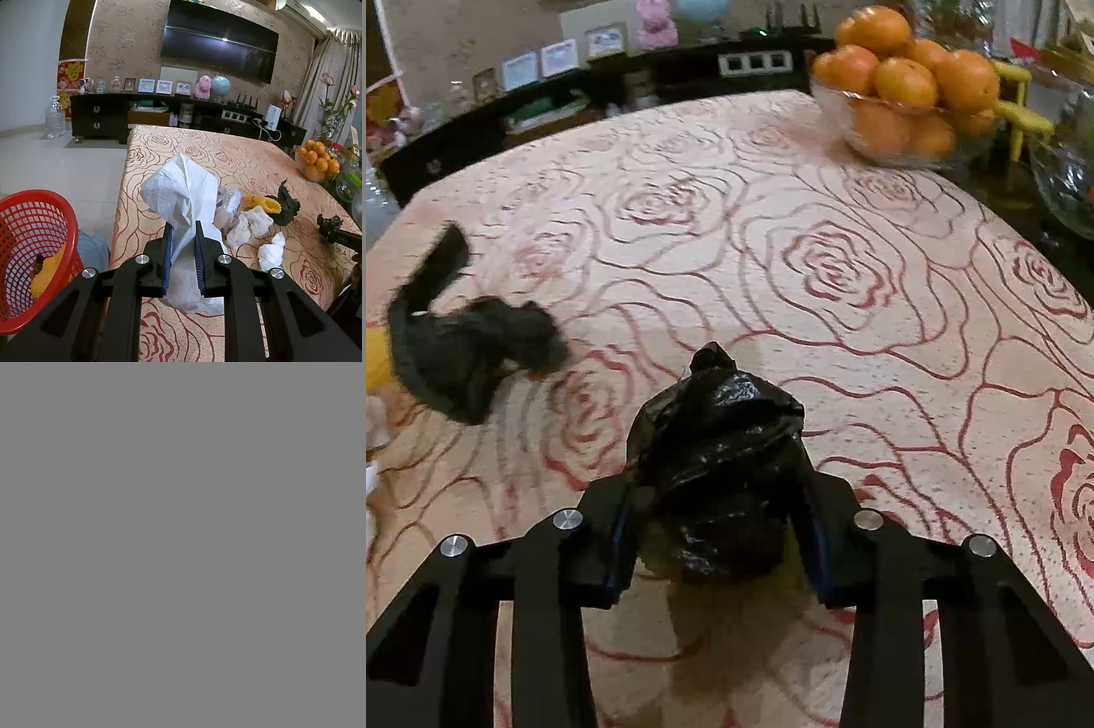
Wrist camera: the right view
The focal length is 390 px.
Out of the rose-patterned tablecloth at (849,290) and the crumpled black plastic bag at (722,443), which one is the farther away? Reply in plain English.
Between the rose-patterned tablecloth at (849,290) and the crumpled black plastic bag at (722,443), the greater distance from the camera belongs to the rose-patterned tablecloth.
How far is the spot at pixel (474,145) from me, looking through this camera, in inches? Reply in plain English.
The spot at pixel (474,145) appears at a camera distance of 38.5 inches.
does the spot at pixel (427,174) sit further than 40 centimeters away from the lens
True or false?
true
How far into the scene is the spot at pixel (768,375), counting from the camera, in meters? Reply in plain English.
The distance between the lens and the spot at pixel (768,375) is 0.161 meters.
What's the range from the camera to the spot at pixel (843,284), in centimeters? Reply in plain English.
The distance from the camera to the spot at pixel (843,284) is 19.3 centimeters.
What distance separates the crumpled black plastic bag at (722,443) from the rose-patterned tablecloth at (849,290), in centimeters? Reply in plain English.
Taking depth into account, the crumpled black plastic bag at (722,443) and the rose-patterned tablecloth at (849,290) are 13.4 centimeters apart.
